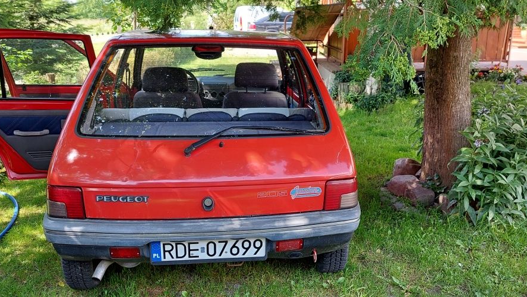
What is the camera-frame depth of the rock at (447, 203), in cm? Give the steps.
Opposite edges: (445, 194), (445, 215)
Actual span across the view ≈ 17.7 cm
Span in the image = 215 - 194 = 21 px
Focal length ≈ 440 px
Depth = focal length * actual span / span in the image = 440 * 17.7 / 21 = 370.9 cm
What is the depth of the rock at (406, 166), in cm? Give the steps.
Opposite edges: (393, 167), (421, 166)
Actual span across the view ≈ 28.6 cm
Span in the image = sqrt((421 - 393)^2 + (167 - 166)^2) = 28 px
Depth = focal length * actual span / span in the image = 440 * 28.6 / 28 = 449.4 cm
